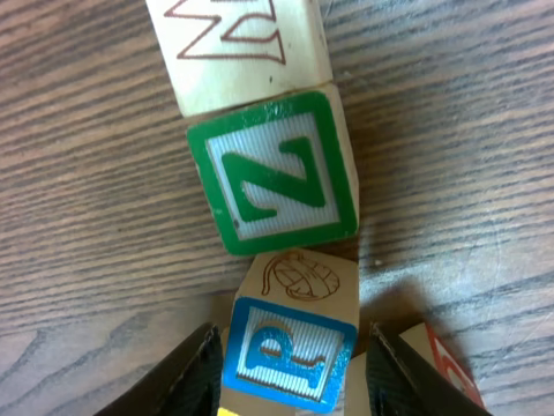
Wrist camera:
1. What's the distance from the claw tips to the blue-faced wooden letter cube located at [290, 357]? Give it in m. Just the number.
0.004
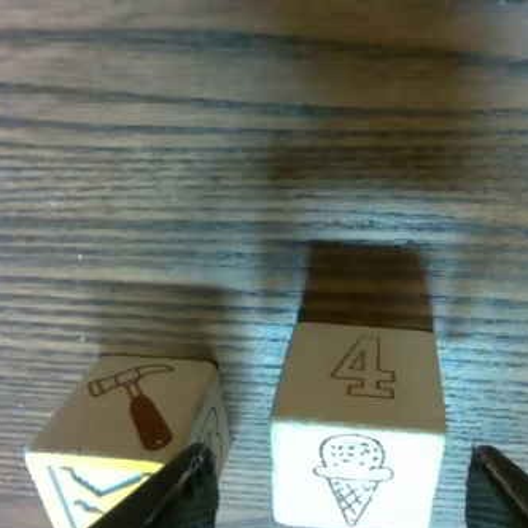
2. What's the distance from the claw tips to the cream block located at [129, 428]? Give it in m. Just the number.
0.042
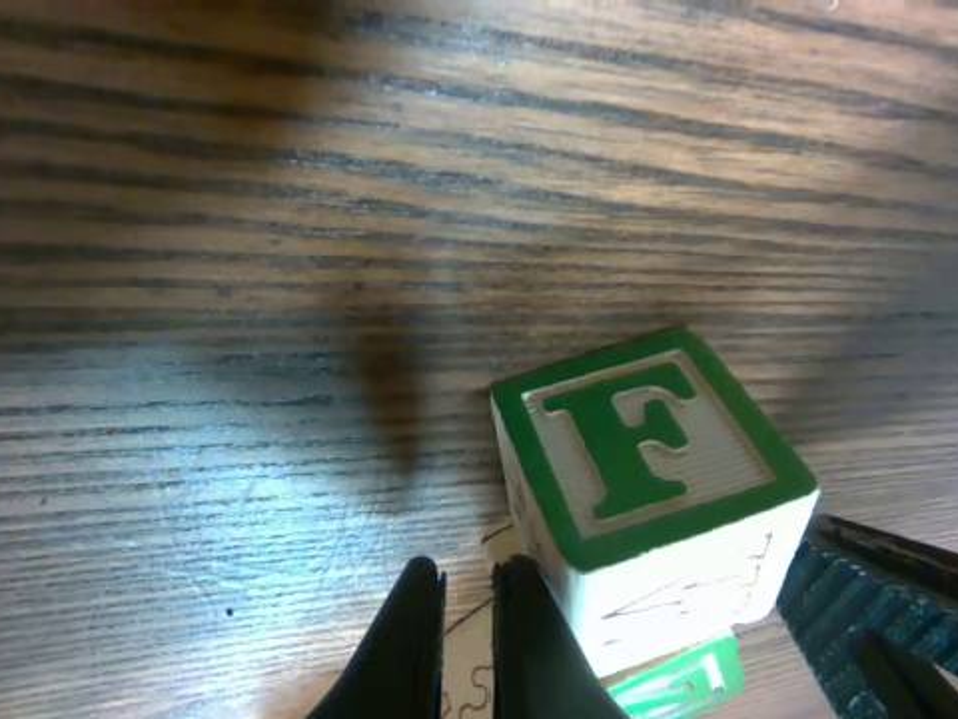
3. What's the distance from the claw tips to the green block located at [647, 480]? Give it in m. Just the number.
0.037
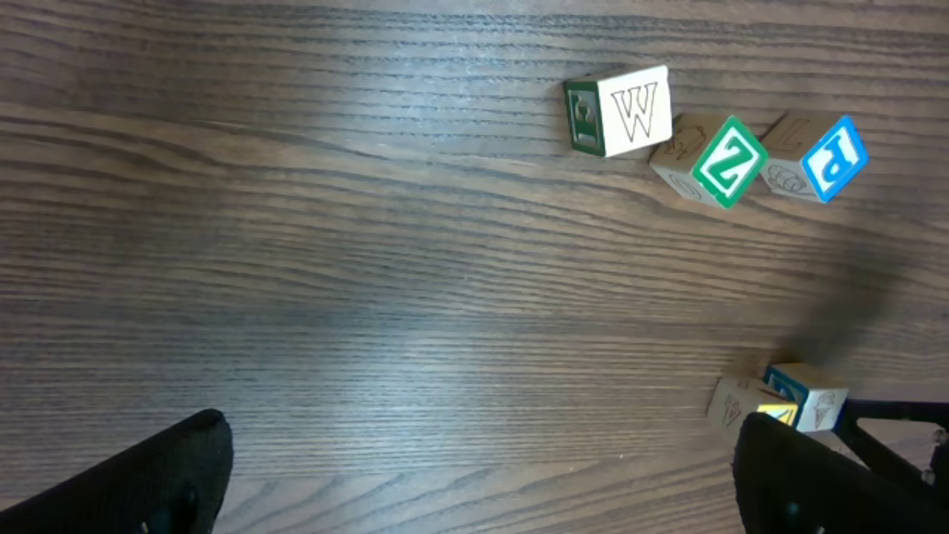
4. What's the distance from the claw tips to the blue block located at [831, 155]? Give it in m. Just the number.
0.222
